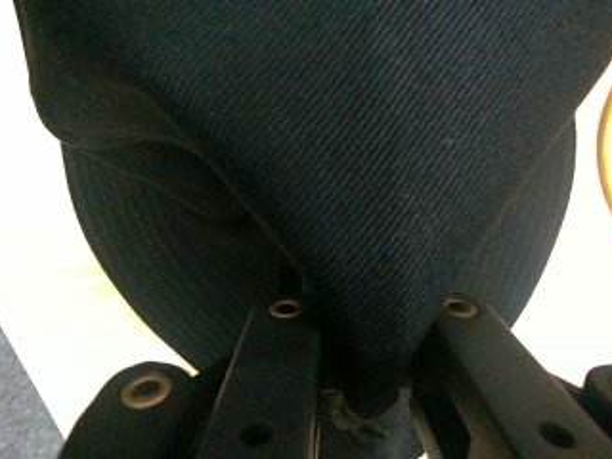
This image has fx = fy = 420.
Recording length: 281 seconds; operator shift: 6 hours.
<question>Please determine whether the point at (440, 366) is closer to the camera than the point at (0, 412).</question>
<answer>Yes</answer>
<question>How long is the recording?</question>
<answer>281 seconds</answer>
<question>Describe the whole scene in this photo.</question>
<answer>A dark navy or black fabric hat with a stitched brim fills most of the view, with black gripper fingers reaching in from the bottom. It is over a pale, brightly lit surface, with a patch of grey floor at the lower left. Part of a rounded orange-edged object shows at the right edge.</answer>
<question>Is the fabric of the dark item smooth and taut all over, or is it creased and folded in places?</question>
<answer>It is creased and folded in places, especially on the left side.</answer>
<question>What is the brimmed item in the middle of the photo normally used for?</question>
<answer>Wearing on the head</answer>
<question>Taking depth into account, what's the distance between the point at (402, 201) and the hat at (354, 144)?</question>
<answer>About 0.5 inches apart.</answer>
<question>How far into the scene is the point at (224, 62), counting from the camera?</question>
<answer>2.6 inches, roughly.</answer>
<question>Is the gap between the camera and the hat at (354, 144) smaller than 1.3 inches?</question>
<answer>No</answer>
